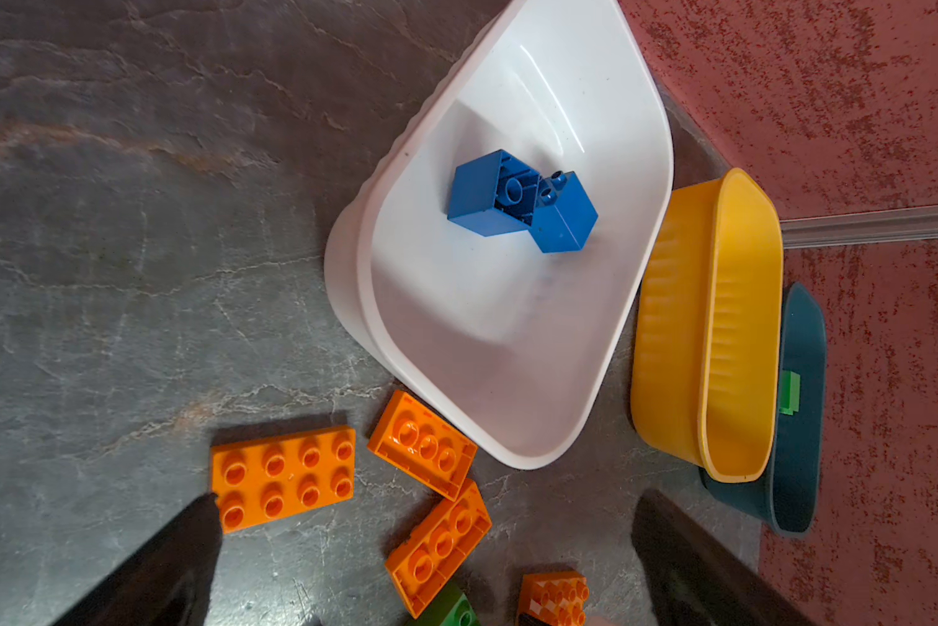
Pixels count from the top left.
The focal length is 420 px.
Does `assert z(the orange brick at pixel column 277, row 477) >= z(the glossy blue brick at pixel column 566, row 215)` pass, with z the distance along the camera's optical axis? no
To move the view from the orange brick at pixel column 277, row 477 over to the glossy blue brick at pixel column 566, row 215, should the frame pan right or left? right
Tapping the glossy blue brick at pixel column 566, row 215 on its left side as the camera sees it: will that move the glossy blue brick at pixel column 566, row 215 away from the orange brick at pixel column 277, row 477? yes
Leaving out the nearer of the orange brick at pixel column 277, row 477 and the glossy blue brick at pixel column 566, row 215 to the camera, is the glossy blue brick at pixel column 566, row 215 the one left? yes
